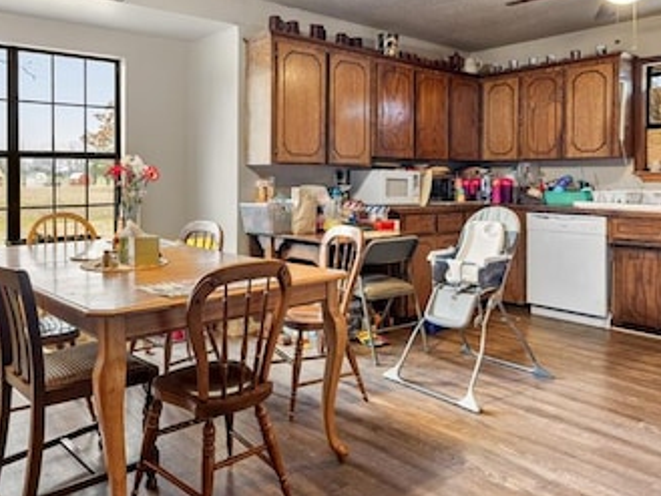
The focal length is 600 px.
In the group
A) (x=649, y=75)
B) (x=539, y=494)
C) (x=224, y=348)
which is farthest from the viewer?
(x=649, y=75)

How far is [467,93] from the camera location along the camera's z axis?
5.85 m

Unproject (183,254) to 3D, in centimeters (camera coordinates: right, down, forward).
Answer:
(-76, 2, 307)

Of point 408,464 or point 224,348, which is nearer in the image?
point 224,348

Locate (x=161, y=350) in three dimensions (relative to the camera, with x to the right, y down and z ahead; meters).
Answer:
(-1.15, 0.68, 4.09)

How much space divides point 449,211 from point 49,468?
12.0 feet

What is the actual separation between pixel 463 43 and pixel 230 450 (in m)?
4.86

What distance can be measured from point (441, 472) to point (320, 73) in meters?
3.01

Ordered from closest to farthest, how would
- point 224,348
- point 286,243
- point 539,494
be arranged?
point 224,348, point 539,494, point 286,243

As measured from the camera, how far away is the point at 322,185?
5.11 meters

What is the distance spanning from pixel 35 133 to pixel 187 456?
2662 millimetres

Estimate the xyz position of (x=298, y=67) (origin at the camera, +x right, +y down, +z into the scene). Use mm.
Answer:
(-245, -1364, 4341)

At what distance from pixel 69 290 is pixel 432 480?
1.58m

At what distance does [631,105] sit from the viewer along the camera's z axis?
519cm

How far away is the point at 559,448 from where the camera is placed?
2806 millimetres

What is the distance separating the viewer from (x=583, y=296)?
4.96 metres

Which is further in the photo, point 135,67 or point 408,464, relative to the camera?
point 135,67

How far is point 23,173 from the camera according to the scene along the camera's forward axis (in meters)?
4.03

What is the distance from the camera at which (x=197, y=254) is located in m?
3.09

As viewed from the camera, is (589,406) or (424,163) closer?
(589,406)

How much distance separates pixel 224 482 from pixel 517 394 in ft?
5.72

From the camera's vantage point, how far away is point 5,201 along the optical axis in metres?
3.98
